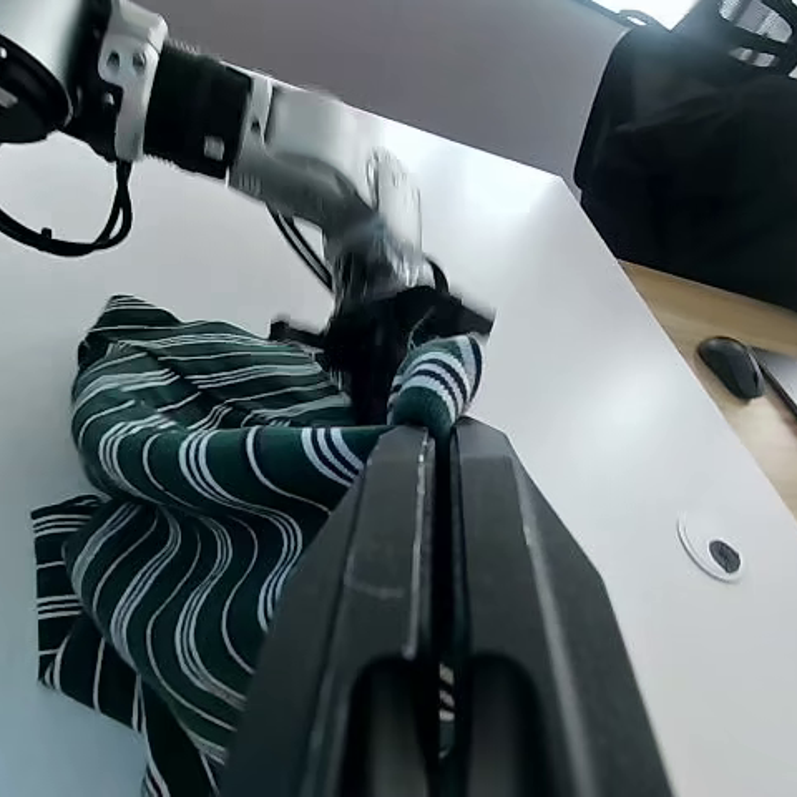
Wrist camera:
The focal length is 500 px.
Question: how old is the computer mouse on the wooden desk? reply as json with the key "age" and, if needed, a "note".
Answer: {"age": null, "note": "can't tell the mouse's age from a photo"}

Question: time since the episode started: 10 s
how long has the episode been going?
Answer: it's been going for 10 seconds.

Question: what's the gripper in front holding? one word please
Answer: cloth

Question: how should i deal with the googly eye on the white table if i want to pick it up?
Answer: slide a thin edge under its rim and lift it gently, since it's flat and could be stuck down.

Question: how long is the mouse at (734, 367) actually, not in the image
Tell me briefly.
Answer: Measured end to end, the mouse at (734, 367) is approximately 3.8 inches.

